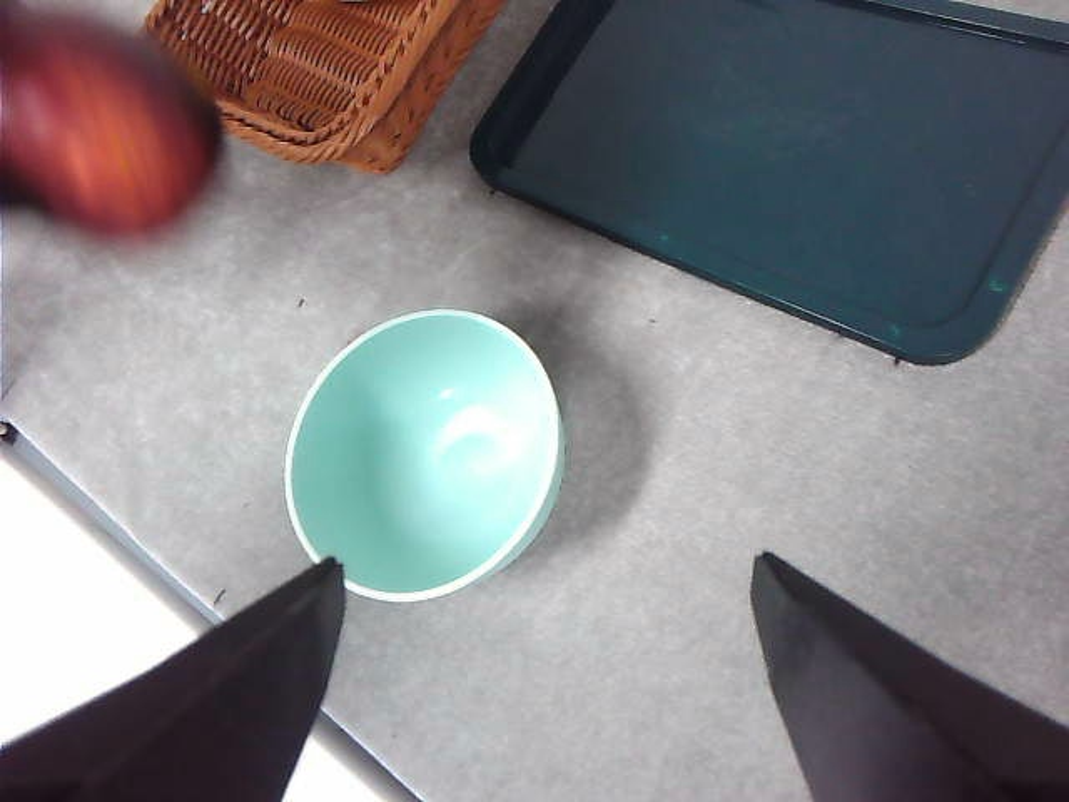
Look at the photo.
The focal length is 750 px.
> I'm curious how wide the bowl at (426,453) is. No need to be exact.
Best guess: 11cm.
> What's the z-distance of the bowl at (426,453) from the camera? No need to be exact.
It's 34cm away.
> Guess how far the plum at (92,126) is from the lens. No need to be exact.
17cm, roughly.
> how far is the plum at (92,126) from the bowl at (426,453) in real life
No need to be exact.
~20cm
